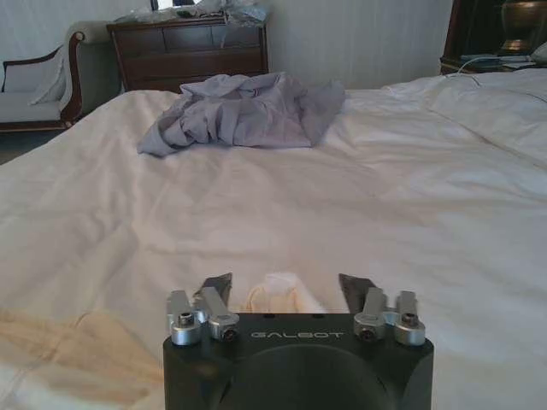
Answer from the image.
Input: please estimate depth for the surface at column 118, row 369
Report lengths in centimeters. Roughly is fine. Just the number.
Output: 28
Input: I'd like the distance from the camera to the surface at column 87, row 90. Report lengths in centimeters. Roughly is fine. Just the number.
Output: 250
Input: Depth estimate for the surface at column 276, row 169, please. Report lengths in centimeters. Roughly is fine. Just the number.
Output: 61
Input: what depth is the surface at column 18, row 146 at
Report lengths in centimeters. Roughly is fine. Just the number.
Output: 282
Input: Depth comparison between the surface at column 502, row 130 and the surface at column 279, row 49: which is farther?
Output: surface at column 279, row 49
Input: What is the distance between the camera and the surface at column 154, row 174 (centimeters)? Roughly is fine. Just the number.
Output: 62
